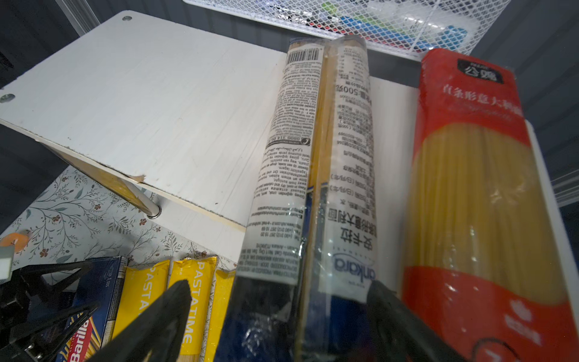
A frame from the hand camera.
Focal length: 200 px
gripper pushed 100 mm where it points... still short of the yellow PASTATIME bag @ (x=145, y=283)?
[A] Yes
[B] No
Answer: A
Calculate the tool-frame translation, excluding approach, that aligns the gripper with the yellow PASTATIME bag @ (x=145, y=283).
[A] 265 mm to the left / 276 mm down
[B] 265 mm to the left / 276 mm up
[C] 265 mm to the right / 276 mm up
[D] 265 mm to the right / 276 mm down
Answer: A
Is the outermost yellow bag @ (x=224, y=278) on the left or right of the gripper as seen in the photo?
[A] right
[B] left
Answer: B
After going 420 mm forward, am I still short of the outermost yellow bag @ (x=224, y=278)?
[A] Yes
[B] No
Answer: B
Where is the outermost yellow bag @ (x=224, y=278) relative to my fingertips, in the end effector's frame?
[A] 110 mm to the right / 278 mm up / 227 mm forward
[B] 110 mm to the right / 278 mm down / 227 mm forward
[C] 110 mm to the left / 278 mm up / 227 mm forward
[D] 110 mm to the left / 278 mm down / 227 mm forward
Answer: D
